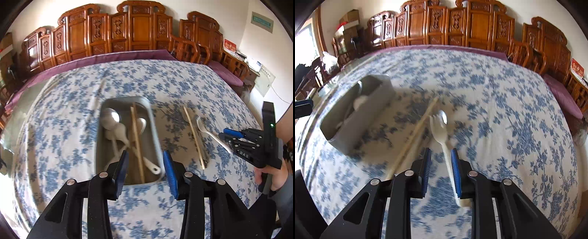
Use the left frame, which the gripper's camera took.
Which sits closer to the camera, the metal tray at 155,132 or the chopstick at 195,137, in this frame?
the metal tray
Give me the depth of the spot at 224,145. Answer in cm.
26.2cm
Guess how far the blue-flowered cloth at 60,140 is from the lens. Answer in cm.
24.7cm
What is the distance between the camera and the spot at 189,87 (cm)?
43.1cm
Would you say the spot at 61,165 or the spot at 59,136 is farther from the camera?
the spot at 59,136
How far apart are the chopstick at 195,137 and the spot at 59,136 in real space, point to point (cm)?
38.0cm
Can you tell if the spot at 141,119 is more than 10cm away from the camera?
yes
